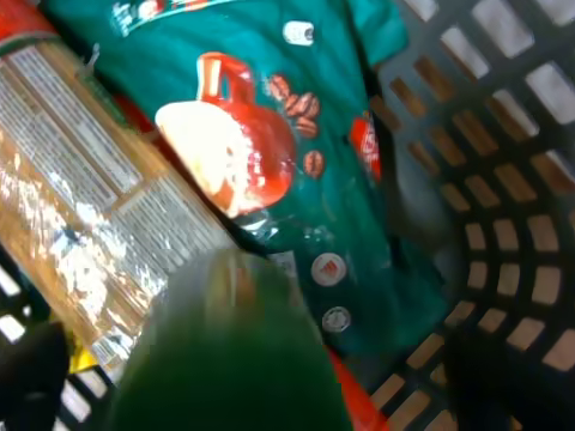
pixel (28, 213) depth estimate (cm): 15.9
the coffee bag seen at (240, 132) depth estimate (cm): 16.4
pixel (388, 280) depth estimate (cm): 18.1
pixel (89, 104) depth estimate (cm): 16.2
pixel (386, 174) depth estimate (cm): 26.3
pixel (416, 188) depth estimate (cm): 26.8
